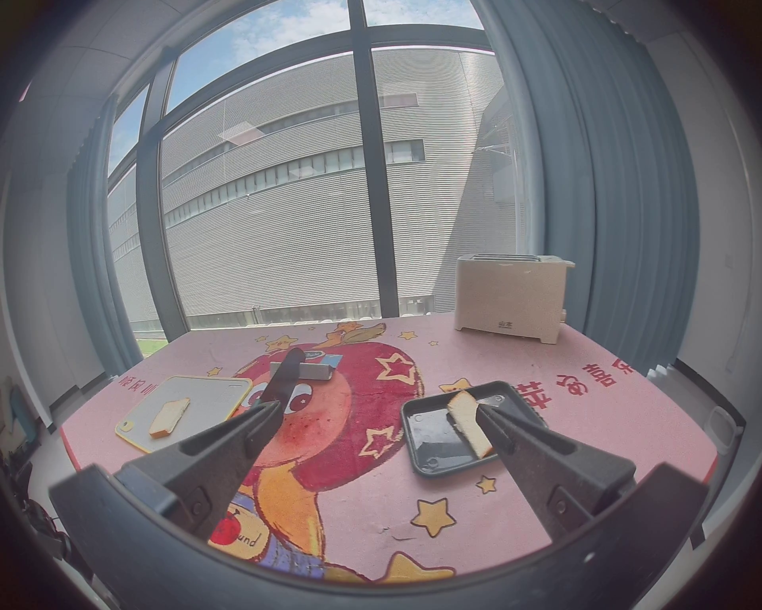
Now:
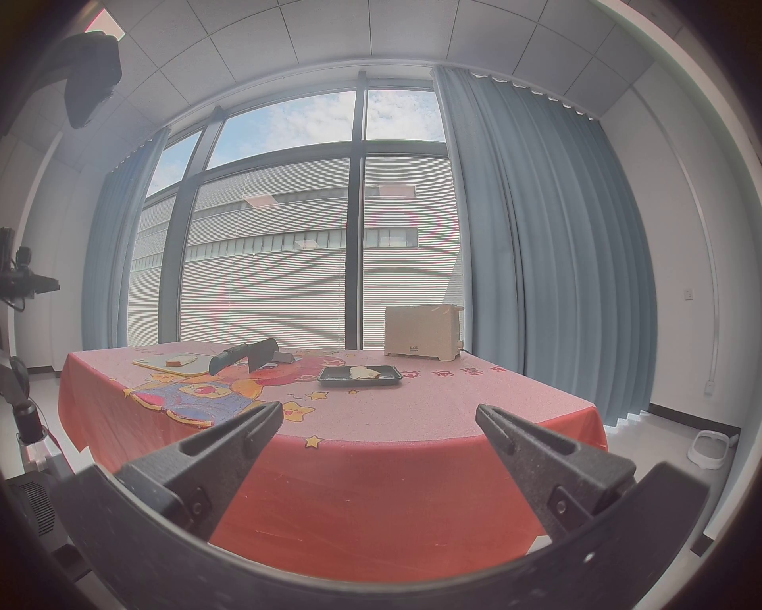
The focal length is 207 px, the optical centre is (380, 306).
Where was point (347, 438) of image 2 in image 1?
out of view
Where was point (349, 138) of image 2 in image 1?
[341, 27]
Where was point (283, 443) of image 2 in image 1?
out of view
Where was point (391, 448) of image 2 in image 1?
out of view
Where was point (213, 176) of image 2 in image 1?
[175, 118]
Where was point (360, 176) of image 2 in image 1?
[369, 67]
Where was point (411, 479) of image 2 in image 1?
out of view
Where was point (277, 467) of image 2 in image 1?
out of view
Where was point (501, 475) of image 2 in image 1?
out of view
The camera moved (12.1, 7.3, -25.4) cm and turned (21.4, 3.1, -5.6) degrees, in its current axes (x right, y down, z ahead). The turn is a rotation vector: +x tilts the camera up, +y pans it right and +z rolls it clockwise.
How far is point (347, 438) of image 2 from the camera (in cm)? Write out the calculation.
Match in image 1: out of view, so can't triangulate
Estimated depth: about 18.9 cm
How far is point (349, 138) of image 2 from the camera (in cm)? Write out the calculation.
Match in image 1: (341, 27)
Lens distortion: too large to triangulate
Estimated depth: about 116.4 cm
